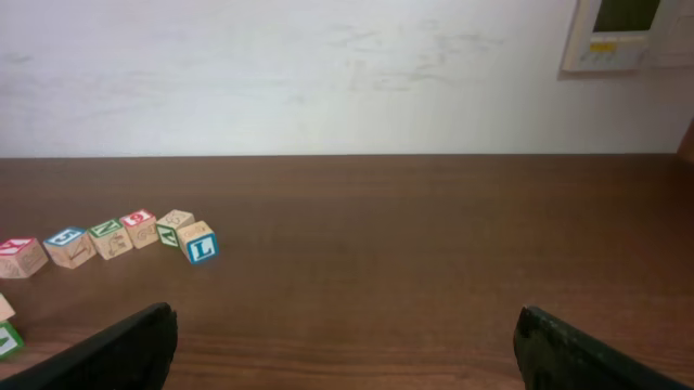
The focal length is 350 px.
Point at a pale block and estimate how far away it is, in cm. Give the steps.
Pixel: (141, 221)
Edge pixels: (135, 212), (149, 243)
Apparent size = √((149 − 135)² + (243 − 212)²) = 34 px
Physical size ≈ 4.0 cm
Depth = focal length × physical size ÷ apparent size = 350 × 4.0 ÷ 34 = 41.2 cm
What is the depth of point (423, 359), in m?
0.275
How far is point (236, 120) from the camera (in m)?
0.618
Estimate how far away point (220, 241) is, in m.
0.418
